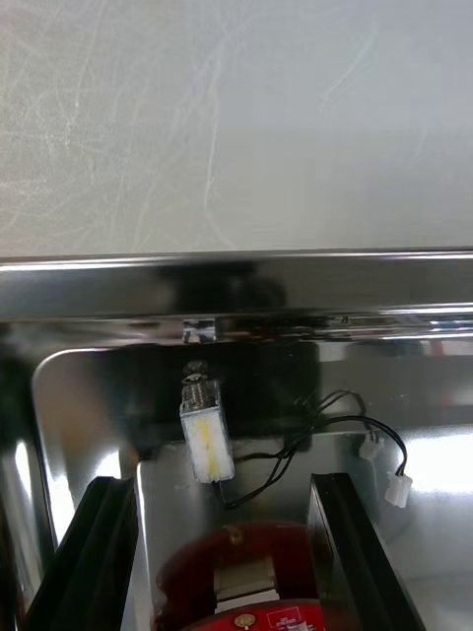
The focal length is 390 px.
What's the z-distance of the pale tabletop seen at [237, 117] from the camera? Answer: 9.7 cm
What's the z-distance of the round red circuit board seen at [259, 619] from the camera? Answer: 11.3 cm
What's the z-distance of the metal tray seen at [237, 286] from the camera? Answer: 7.5 cm
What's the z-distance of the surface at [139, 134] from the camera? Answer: 9.6 cm
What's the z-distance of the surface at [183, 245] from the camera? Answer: 10.4 cm
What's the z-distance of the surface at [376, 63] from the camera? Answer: 9.5 cm
